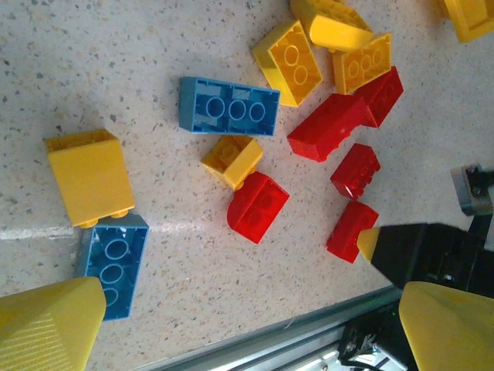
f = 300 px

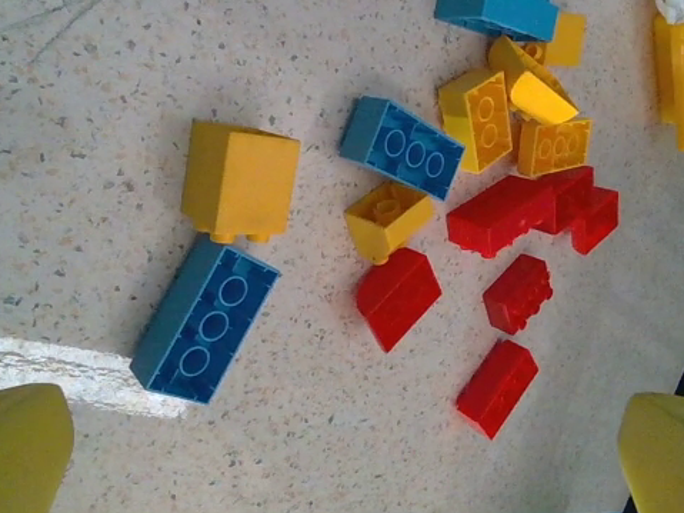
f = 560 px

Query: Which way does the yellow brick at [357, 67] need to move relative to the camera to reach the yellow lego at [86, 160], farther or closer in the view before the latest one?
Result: Closer
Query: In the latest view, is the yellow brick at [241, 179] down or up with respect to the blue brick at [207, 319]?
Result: Up
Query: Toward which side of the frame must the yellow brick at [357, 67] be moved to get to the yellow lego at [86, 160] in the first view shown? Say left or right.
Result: Left
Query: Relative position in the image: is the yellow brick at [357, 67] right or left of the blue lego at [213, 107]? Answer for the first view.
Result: Right
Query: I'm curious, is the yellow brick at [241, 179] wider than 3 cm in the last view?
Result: Yes
